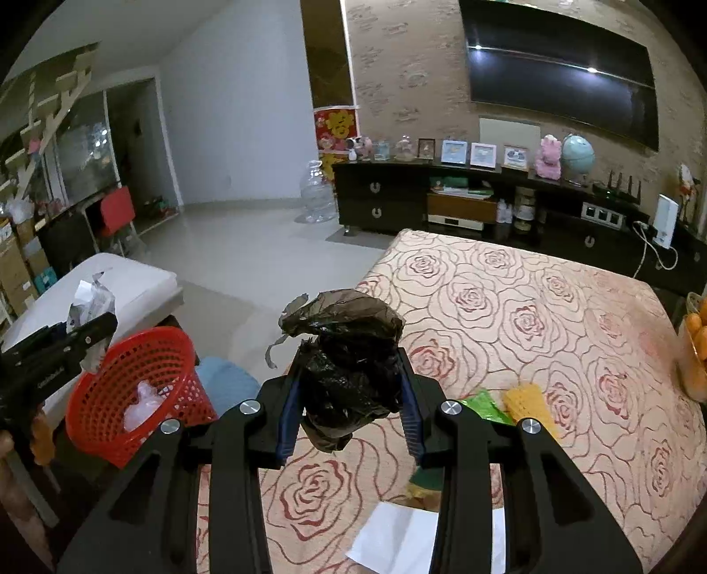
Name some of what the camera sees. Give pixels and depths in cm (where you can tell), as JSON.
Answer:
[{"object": "rose-pattern table", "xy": [552, 318], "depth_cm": 32.5}, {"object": "basket", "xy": [136, 384], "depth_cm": 29.7}, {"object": "white paper", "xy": [397, 536]}, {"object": "crumpled black plastic bag", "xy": [348, 358], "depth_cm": 10.4}]

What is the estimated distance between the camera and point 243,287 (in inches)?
49.94

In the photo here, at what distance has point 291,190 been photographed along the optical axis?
85.64 inches

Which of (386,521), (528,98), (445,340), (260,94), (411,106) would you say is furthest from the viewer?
(260,94)

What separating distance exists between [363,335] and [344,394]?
2.4 centimetres

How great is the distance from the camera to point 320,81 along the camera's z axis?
148.6cm

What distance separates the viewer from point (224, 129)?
2.11 meters

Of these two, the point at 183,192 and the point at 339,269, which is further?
the point at 183,192

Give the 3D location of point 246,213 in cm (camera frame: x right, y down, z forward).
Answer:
(-97.3, -73.4, 234.5)

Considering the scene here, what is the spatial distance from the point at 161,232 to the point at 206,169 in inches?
33.96

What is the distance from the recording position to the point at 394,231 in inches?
56.67

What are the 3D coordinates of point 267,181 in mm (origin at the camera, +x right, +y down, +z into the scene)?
(-749, -992, 2243)

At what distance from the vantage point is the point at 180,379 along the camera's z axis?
0.21 meters

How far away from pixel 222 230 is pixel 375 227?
1350 mm

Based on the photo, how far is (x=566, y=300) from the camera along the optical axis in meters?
0.35

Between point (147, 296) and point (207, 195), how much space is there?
280.9 centimetres

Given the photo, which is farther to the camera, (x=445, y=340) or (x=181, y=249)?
(x=181, y=249)

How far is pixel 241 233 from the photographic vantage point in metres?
1.91
